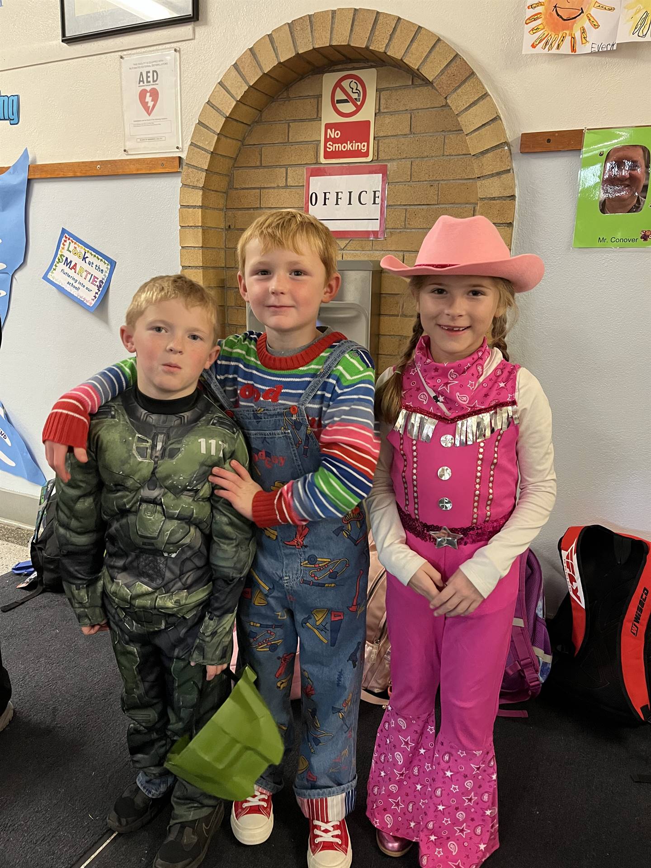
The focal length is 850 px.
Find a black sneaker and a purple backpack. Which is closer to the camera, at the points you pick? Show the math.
Black sneaker: pixel (134, 809), depth ≈ 173.7 cm
Purple backpack: pixel (527, 640), depth ≈ 213.0 cm
Comparison: 173.7 < 213.0
Answer: black sneaker
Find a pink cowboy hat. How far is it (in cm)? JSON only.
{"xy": [469, 254], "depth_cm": 151.3}
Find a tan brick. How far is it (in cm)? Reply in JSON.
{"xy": [434, 215], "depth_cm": 245.9}
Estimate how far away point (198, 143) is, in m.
2.617
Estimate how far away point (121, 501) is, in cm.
153.6
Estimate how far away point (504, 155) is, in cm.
218.8
